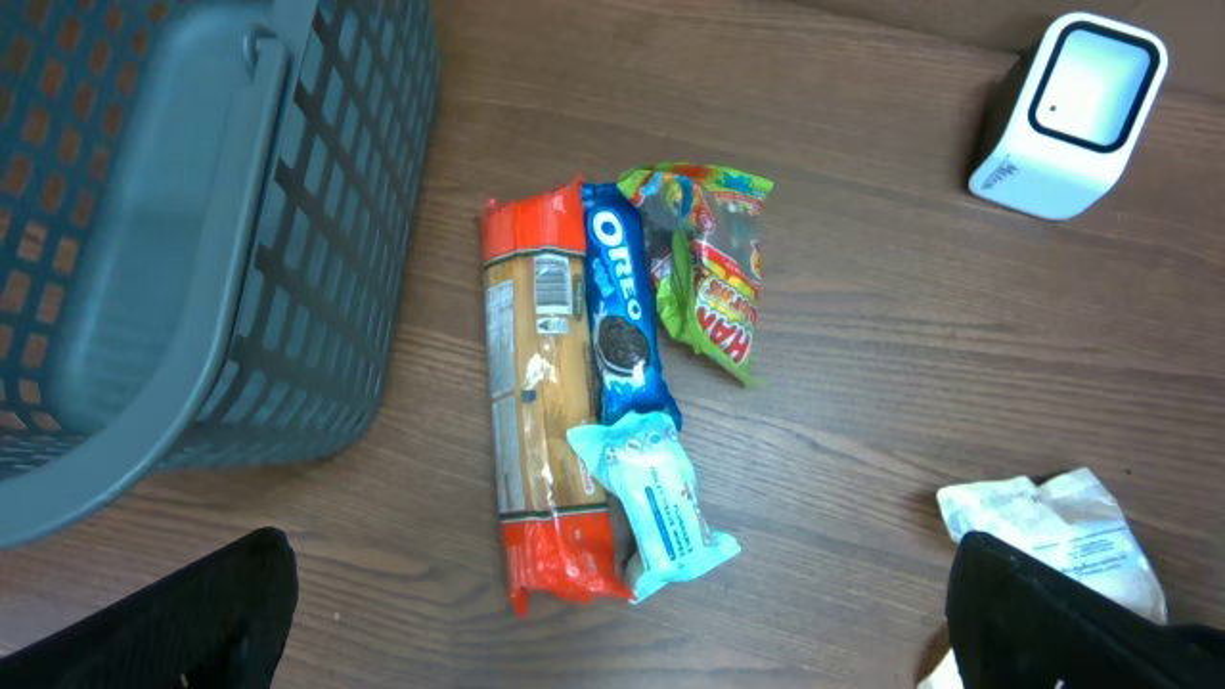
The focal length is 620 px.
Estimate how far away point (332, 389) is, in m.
0.340
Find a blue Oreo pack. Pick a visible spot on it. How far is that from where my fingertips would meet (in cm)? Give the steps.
Where the fingertips would meet: pixel (608, 565), depth ~ 9.5 cm
Blue Oreo pack: pixel (619, 293), depth ~ 44.9 cm
Ahead = object depth - fingertip depth = 44.9 - 9.5 = 35.4 cm
Right of the fingertips ~ 0.4 cm
Down from the fingertips ~ -7.1 cm
Distance = sqrt(ahead**2 + right**2 + down**2) = sqrt(35.4**2 + 0.4**2 + (-7.1)**2) = 36.1 cm
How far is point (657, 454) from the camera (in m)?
0.405
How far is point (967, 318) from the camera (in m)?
0.486
